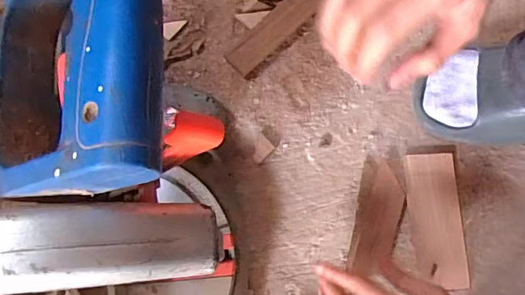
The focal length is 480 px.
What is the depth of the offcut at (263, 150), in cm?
54.3
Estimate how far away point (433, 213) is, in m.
0.521
